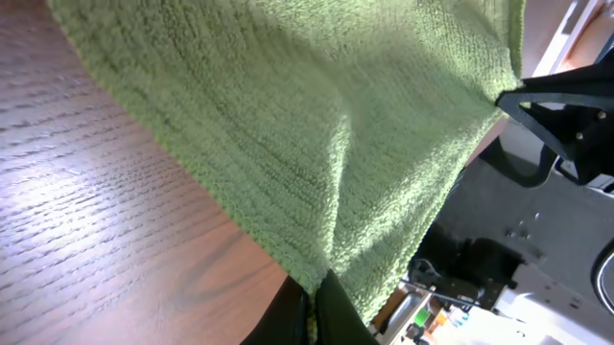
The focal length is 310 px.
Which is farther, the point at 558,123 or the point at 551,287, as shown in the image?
the point at 551,287

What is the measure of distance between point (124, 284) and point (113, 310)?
0.018m

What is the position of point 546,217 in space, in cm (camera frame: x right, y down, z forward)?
(252.9, 46.9, 329.2)

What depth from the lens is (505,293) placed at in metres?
0.403

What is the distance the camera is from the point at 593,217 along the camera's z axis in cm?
299.1

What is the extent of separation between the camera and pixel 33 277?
0.125 meters

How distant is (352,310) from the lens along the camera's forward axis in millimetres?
67

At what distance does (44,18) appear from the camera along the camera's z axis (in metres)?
0.090

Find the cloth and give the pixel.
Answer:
[317,134]

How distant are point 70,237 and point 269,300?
0.210 meters

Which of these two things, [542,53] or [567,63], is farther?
[567,63]

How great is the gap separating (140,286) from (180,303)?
1.65 inches

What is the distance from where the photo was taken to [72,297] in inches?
5.65

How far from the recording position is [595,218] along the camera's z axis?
9.807ft

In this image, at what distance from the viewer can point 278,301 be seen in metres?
0.071

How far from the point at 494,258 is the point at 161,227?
44.3 cm

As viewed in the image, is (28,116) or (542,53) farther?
(542,53)

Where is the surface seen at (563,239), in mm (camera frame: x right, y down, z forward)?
(2704, 703, 3279)
